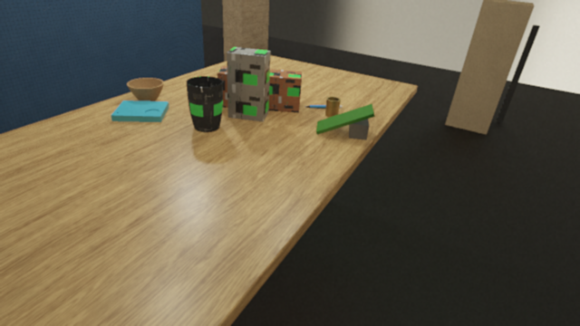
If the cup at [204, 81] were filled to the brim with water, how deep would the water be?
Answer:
12.6 centimeters
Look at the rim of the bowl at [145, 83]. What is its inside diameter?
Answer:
10.1 centimeters
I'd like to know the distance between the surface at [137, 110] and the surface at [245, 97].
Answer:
31.4 centimeters
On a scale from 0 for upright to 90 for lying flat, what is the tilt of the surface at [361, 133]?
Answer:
0 deg
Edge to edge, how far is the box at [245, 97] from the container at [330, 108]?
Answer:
18.0 centimeters
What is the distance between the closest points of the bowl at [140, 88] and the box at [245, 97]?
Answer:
23.4 centimeters
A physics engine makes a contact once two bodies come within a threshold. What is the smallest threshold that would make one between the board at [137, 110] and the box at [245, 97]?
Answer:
18.6 centimeters
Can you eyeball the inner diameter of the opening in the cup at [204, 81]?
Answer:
9.2 centimeters
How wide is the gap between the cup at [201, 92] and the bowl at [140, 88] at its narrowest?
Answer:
18.9 centimeters
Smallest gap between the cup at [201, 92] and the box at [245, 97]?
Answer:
4.2 centimeters
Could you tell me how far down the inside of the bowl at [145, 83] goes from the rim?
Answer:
5.3 centimeters
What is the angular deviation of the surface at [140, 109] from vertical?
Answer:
89 deg
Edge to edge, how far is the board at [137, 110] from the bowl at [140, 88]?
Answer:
1.8 centimeters
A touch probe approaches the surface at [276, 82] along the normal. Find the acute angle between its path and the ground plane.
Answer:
0 deg
